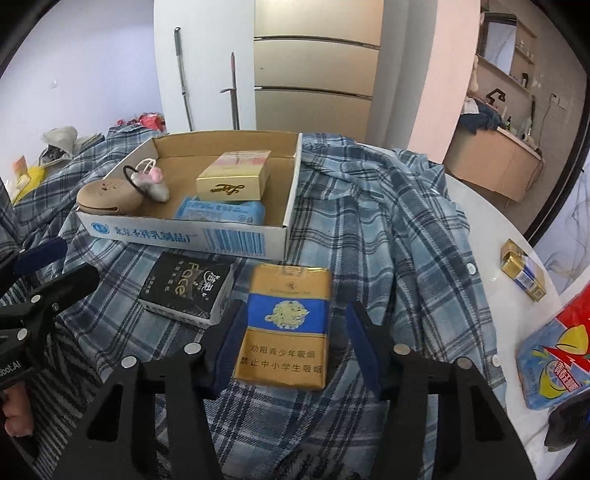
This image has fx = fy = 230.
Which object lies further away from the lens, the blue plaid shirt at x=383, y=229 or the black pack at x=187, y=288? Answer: In terms of distance to the camera, between the blue plaid shirt at x=383, y=229 and the black pack at x=187, y=288 the larger belongs to the blue plaid shirt.
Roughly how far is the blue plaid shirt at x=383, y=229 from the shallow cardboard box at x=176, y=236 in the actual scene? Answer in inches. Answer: The 3D distance between the blue plaid shirt at x=383, y=229 and the shallow cardboard box at x=176, y=236 comes to 7.3 inches.
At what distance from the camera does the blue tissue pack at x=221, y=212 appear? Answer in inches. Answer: The z-distance from the camera to the blue tissue pack at x=221, y=212 is 6.9 inches.
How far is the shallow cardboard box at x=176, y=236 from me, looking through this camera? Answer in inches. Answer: The scene depth at the shallow cardboard box at x=176, y=236 is 6.8 inches.
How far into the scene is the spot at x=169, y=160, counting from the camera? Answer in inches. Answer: The spot at x=169, y=160 is at a depth of 11.8 inches.
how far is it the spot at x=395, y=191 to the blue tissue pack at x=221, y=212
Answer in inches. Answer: distance from the spot at x=395, y=191 to the blue tissue pack at x=221, y=212 is roughly 6.8 inches
